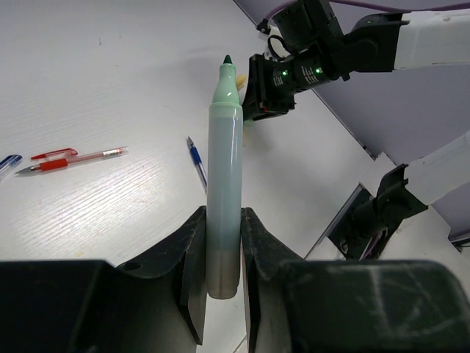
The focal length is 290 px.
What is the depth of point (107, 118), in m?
0.43
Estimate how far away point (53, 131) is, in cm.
37.7
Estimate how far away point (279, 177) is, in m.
0.55
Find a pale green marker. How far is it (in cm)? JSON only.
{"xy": [225, 113], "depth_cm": 11.7}
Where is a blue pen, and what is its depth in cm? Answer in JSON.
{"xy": [193, 150], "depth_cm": 47.0}
